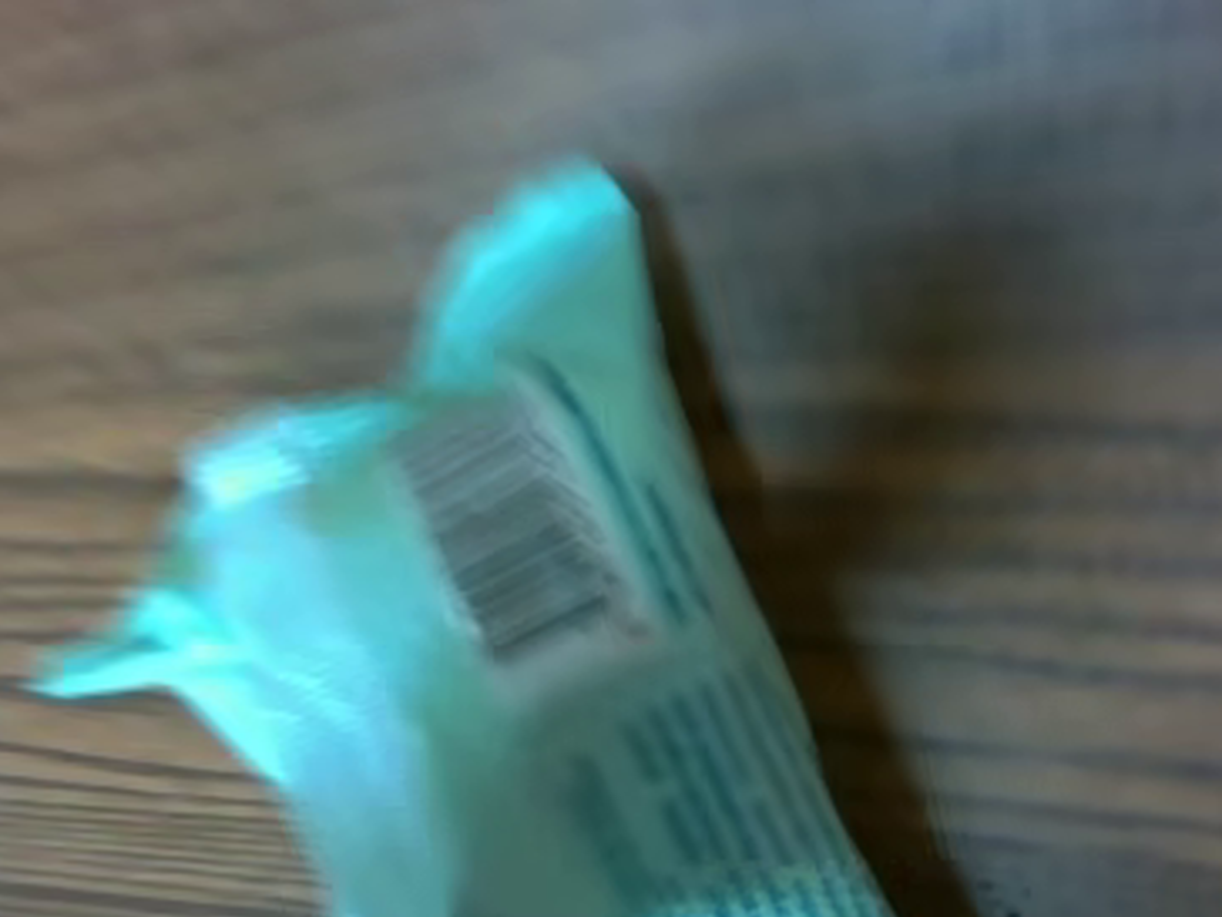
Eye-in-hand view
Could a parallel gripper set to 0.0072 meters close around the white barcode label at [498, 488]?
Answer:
No
